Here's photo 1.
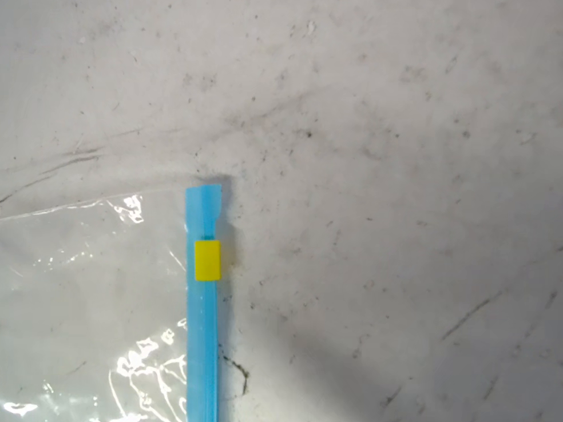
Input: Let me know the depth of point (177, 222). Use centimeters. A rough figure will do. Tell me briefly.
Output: Along the camera's viewing axis, point (177, 222) is 15 centimeters out.
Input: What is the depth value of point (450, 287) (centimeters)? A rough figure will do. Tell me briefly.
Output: Point (450, 287) lies at roughly 13 centimeters from the camera.
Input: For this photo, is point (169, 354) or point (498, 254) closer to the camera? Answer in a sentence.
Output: Of point (169, 354) and point (498, 254), the one in front from the camera's view is point (498, 254).
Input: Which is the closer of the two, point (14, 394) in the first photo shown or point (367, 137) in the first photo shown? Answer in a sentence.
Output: Of point (14, 394) in the first photo shown and point (367, 137) in the first photo shown, the camera is closer to point (367, 137) in the first photo shown.
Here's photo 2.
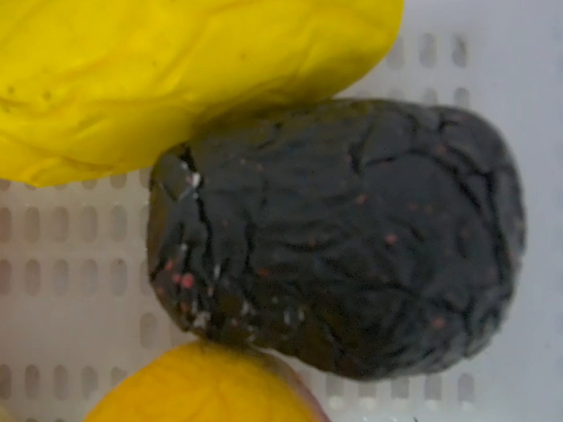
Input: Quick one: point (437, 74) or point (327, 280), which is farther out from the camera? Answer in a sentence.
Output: Of point (327, 280) and point (437, 74), the one farther from the camera is point (437, 74).
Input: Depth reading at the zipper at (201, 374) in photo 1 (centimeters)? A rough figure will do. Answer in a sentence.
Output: The zipper at (201, 374) in photo 1 has a depth from the camera of 14 centimeters.
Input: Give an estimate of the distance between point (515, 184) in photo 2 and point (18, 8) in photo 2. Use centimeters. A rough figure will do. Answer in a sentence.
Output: As the crow flies, point (515, 184) in photo 2 to point (18, 8) in photo 2 is 10 centimeters.
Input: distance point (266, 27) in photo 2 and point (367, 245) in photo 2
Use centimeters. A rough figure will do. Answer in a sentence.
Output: The distance of point (266, 27) in photo 2 from point (367, 245) in photo 2 is about 4 centimeters.
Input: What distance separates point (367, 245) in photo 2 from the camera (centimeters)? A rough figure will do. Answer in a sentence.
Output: Seen from the camera, point (367, 245) in photo 2 lies at a depth of 6 centimeters.
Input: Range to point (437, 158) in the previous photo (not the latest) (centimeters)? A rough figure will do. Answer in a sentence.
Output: The z-distance from the camera to point (437, 158) in the previous photo (not the latest) is 13 centimeters.
